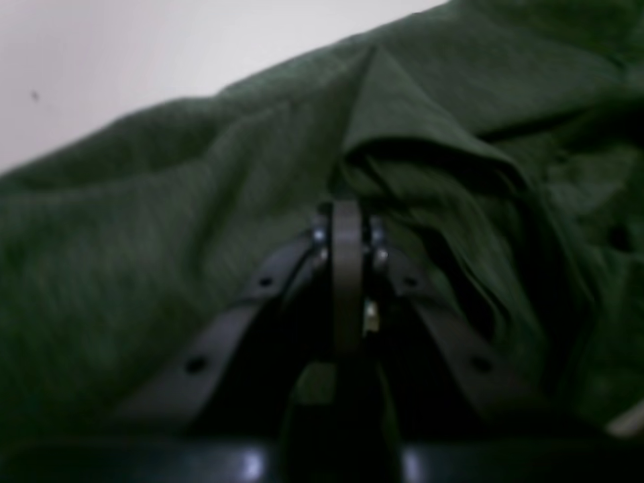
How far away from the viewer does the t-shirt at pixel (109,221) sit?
12.3 centimetres or so.

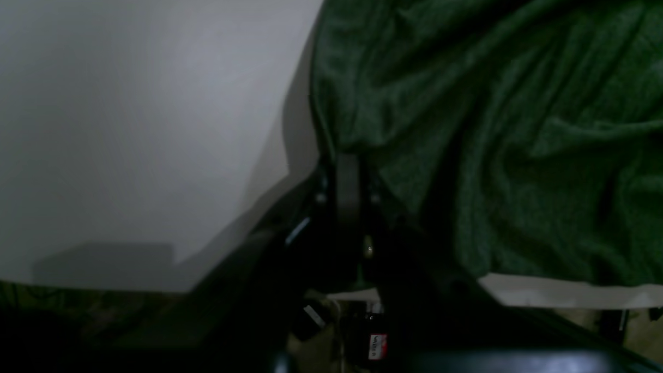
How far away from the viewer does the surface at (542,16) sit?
12.8 centimetres or so.

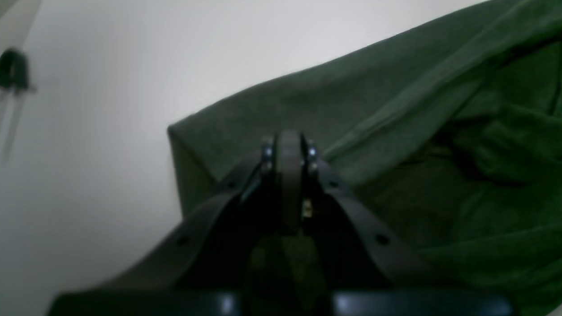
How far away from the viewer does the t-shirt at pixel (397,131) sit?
17.1 centimetres or so.

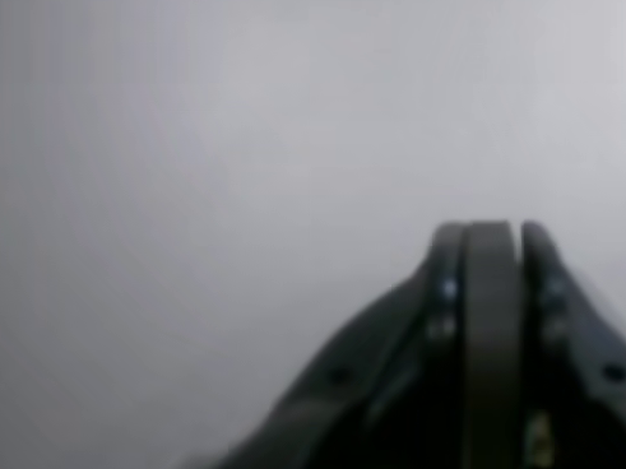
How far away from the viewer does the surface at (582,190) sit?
12.0 centimetres or so.

